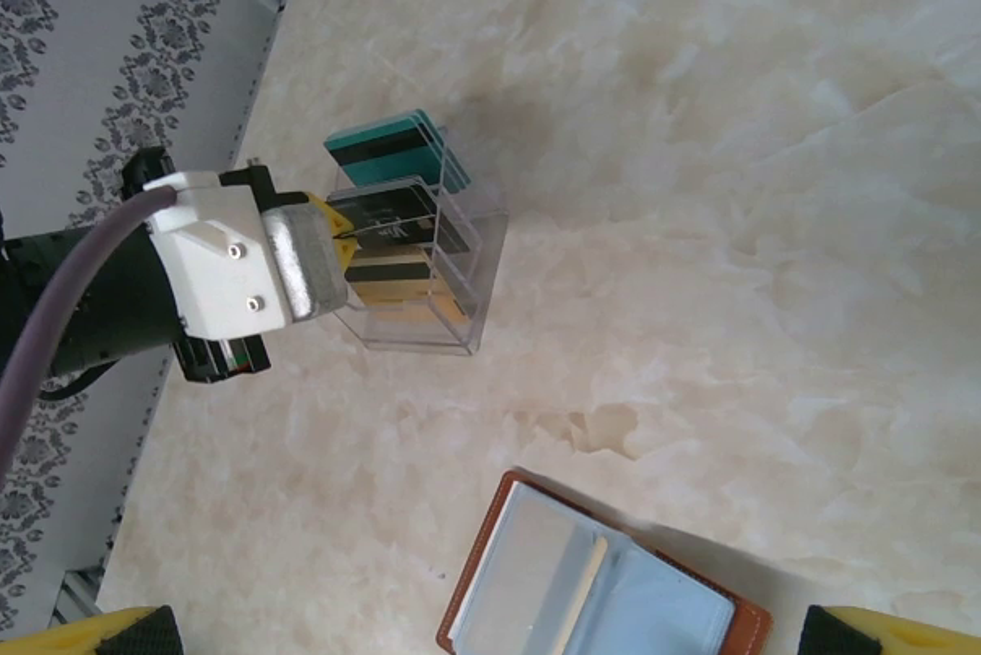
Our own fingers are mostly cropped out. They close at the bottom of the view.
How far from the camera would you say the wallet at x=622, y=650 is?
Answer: It's about 271 mm away.
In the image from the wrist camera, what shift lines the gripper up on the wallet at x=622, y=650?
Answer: 58 mm right and 143 mm down.
